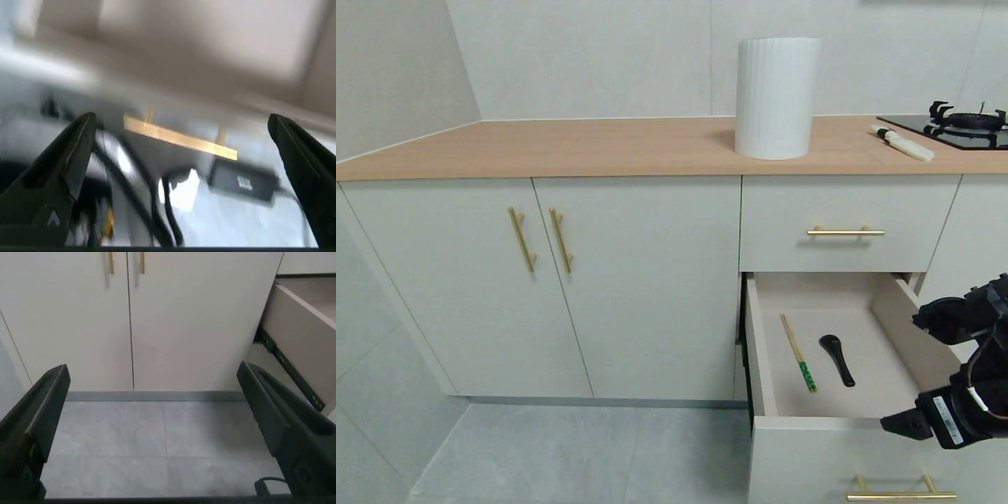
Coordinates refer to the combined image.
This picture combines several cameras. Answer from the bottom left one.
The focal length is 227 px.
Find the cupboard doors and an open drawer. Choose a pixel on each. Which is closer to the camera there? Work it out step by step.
Cupboard doors: pixel (131, 308), depth ≈ 68.8 cm
Open drawer: pixel (313, 329), depth ≈ 50.4 cm
Comparison: 50.4 < 68.8
Answer: open drawer
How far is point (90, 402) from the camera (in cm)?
103.4
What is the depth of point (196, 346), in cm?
78.0
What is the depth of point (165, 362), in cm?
82.5
